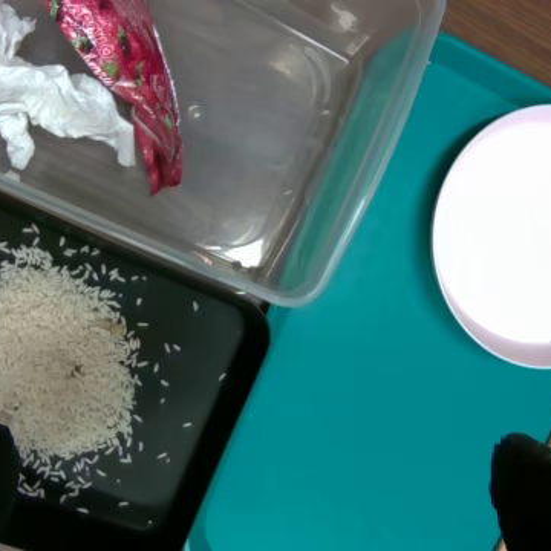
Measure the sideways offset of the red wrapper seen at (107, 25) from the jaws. 0.086 meters left to line up with the red wrapper seen at (107, 25).
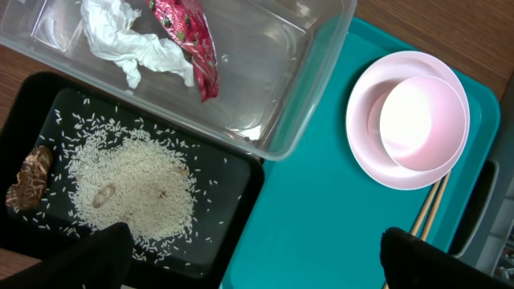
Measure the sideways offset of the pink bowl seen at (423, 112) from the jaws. 0.232 meters right to line up with the pink bowl seen at (423, 112).
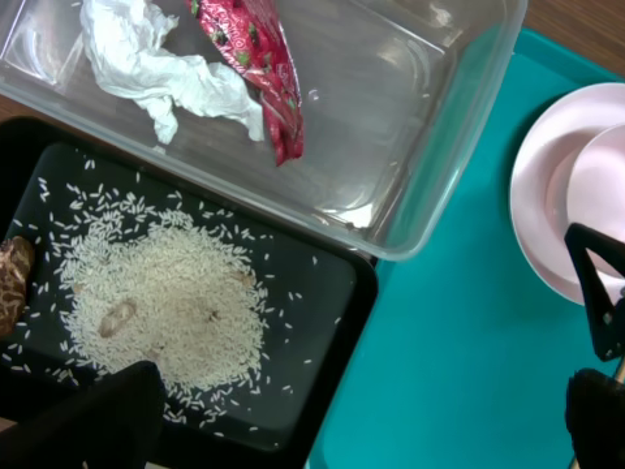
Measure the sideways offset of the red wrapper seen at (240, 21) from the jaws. 0.086 meters left to line up with the red wrapper seen at (240, 21).
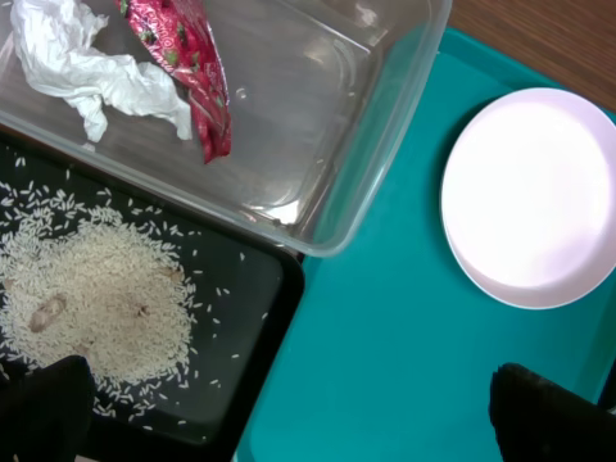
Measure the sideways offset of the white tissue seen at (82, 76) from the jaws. 0.139 meters left to line up with the white tissue seen at (82, 76).
